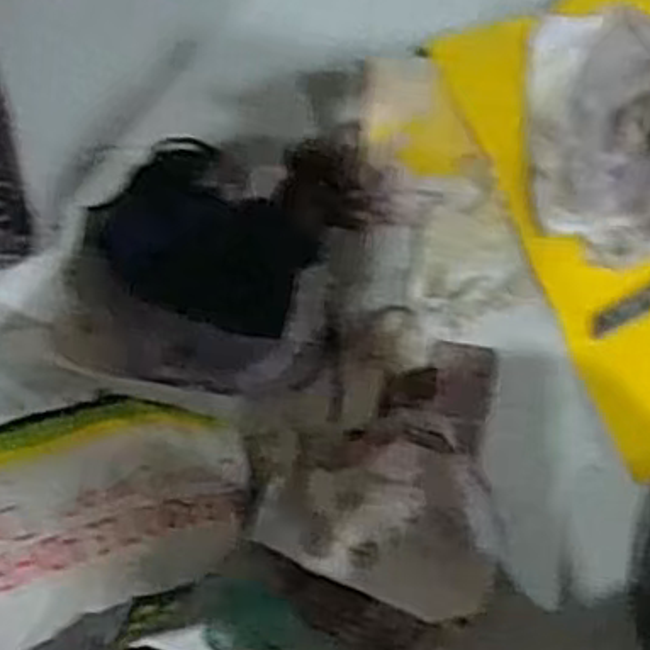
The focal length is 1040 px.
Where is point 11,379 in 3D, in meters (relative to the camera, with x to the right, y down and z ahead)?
(-0.188, 0.034, 0.632)

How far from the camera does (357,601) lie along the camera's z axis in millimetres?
661

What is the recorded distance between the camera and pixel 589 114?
694 millimetres

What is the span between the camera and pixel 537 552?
699 mm

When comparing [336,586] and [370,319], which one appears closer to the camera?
[336,586]

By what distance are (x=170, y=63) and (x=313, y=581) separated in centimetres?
40.2

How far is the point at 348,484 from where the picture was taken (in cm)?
69.7

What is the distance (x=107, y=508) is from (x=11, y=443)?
0.065 m

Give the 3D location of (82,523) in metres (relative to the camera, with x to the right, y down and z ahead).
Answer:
(-0.128, 0.106, 0.548)

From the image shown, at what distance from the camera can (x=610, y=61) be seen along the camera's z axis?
26.97 inches

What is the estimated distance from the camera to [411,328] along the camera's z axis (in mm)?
722

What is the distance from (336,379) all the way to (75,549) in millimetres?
262

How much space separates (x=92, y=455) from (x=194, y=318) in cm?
13.6

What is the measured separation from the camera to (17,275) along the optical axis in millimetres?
808

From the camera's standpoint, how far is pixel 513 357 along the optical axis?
71.7cm

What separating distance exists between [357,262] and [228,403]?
5.39 inches

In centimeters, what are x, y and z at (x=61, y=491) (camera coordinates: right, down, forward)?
(-14.2, 9.1, 56.3)

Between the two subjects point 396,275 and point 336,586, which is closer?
point 336,586

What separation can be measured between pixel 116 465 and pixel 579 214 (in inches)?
13.27

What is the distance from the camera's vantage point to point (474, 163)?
2.349 feet
